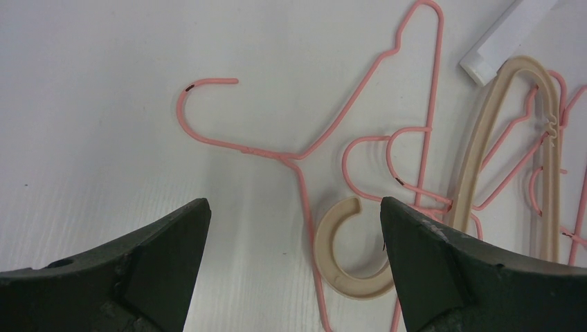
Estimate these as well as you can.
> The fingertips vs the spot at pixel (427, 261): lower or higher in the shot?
Higher
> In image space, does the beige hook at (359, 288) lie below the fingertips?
Yes
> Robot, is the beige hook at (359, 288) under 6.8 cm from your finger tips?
No
